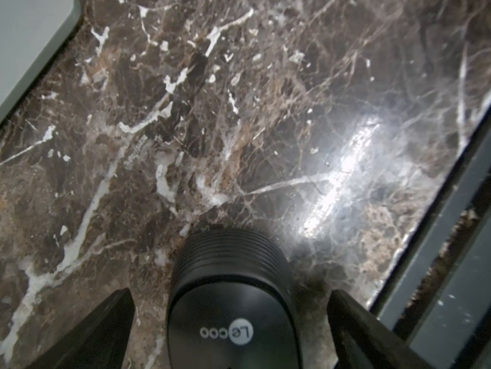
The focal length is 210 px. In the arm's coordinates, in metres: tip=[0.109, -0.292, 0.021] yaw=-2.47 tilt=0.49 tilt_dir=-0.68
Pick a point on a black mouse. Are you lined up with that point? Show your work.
Black mouse: pixel (233, 307)
Where the gripper would land: (229, 301)
Gap right in the image ≈ 0.004 m
Gap up in the image ≈ 0.007 m (as if seen from straight overhead; perspective puts the point's pixel below the landing spot)
Image right, in the arm's axes = (cos(yaw), sin(yaw)) = (cos(-2.47), sin(-2.47)) = (-0.783, -0.622)
Image up, in the arm's axes = (-sin(yaw), cos(yaw)) = (0.622, -0.783)
Move = gap right × image right + gap up × image up = 0.004 × (-0.783, -0.622) + 0.007 × (0.622, -0.783) = (0.001, -0.008) m
Goal = tip + move = (0.109, -0.292) + (0.001, -0.008) = (0.110, -0.300) m
Distance to move = √(0.001² + (-0.008)²) = 0.008 m
Lined up (within 0.02 m)? 0.008 < 0.02, so yes
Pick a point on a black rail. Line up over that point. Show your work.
Black rail: pixel (463, 255)
Where the gripper would land: (229, 301)
Gap right in the image ≈ 0.108 m
Gap up in the image ≈ 0.019 m
Image right, in the arm's axes = (cos(yaw), sin(yaw)) = (cos(-2.47), sin(-2.47)) = (-0.783, -0.622)
Image up, in the arm's axes = (-sin(yaw), cos(yaw)) = (0.622, -0.783)
Move = gap right × image right + gap up × image up = 0.108 × (-0.783, -0.622) + 0.019 × (0.622, -0.783) = (-0.073, -0.082) m
Goal = tip + move = (0.109, -0.292) + (-0.073, -0.082) = (0.036, -0.374) m
Distance to move = √((-0.073)² + (-0.082)²) = 0.110 m
Lined up already (within 0.02 m)? 0.110 ≥ 0.02, so no
